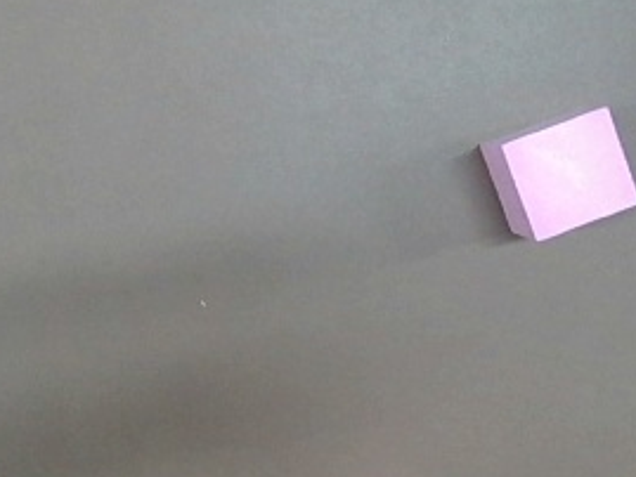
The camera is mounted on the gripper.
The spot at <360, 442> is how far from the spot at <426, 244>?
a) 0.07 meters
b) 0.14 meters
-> b)
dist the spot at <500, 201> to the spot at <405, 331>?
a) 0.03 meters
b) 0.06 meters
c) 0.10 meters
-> c)
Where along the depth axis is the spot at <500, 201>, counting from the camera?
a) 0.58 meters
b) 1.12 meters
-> a)
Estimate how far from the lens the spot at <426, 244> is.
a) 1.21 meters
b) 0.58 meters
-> b)
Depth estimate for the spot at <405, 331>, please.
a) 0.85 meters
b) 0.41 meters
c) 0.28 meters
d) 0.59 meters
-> d)
